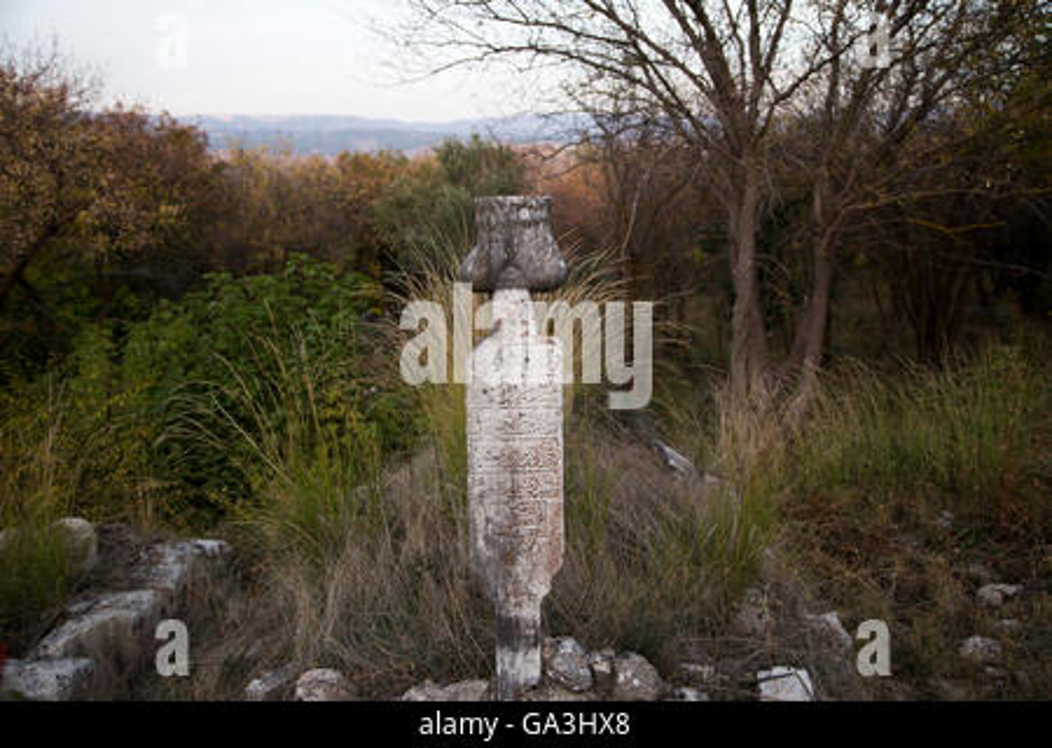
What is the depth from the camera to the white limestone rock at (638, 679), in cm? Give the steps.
Edge pixels: (612, 684), (664, 684)
Physical size across the view ≈ 17.3 cm
Size in pixels = 664 - 612 = 52 px
Focal length ≈ 760 px
Distance from the camera = focal length · physical size / size in pixels = 760 · 17.3 / 52 = 252.8 cm
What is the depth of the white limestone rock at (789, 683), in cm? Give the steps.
Edge pixels: (757, 684), (813, 684)
Physical size across the view ≈ 19.3 cm
Size in pixels = 813 - 757 = 56 px
Distance from the camera = focal length · physical size / size in pixels = 760 · 19.3 / 56 = 261.9 cm
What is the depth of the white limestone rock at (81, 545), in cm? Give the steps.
Edge pixels: (61, 518), (92, 568)
Physical size across the view ≈ 26.5 cm
Size in pixels = √((92 - 61)² + (568 - 518)²) = 59 px
Distance from the camera = focal length · physical size / size in pixels = 760 · 26.5 / 59 = 341.4 cm
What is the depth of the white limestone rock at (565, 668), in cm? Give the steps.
Edge pixels: (568, 636), (568, 690)
Physical size across the view ≈ 17.8 cm
Size in pixels = 690 - 636 = 54 px
Distance from the camera = focal length · physical size / size in pixels = 760 · 17.8 / 54 = 250.5 cm
